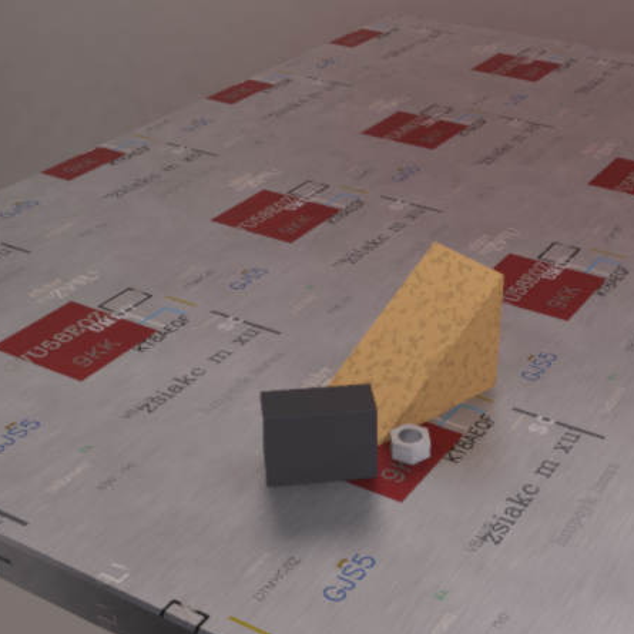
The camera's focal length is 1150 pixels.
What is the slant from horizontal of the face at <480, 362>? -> Around 90 degrees.
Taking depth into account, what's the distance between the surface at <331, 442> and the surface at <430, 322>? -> Around 100 mm.
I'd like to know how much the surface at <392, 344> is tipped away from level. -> Around 38 degrees.
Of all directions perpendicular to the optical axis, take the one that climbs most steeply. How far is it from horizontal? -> Around 60 degrees.
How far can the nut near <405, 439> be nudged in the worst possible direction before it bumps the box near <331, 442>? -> Around 10 mm.
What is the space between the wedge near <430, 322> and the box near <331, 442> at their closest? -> Around 6 mm.
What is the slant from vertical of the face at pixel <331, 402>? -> Around 90 degrees.
